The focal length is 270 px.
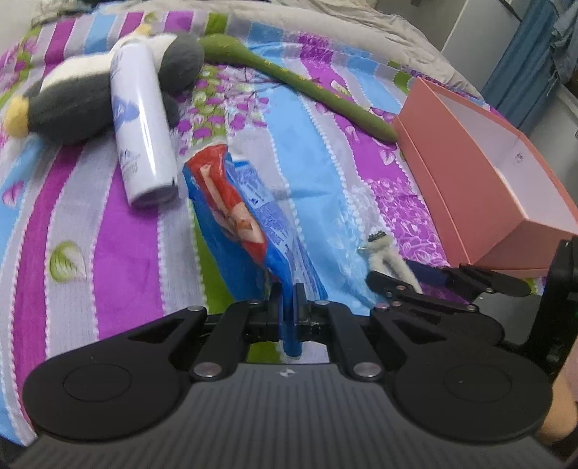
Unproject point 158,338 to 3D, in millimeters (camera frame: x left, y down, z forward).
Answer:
(42, 36, 74)

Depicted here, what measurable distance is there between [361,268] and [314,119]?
0.25 m

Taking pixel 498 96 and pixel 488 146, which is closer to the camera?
pixel 488 146

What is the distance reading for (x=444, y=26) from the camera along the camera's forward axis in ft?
4.34

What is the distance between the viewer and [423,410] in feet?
0.13

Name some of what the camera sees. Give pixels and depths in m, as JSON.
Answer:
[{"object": "blue packet", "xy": [246, 224], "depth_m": 0.124}]

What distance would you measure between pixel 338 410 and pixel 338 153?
34.9 centimetres

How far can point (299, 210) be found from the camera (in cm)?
28.3

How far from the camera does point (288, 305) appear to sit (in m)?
0.12

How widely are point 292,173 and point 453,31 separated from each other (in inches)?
79.86

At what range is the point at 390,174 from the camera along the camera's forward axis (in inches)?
14.36

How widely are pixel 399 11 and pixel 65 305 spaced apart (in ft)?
8.13

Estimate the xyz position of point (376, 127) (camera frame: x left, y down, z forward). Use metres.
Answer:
(-0.146, -0.164, 0.406)

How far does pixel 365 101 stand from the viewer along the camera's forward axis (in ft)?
1.58

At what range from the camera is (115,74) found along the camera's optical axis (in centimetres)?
22.5

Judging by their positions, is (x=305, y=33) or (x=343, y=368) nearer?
(x=343, y=368)

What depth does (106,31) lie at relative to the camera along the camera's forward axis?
387 millimetres

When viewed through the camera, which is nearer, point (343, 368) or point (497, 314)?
point (343, 368)
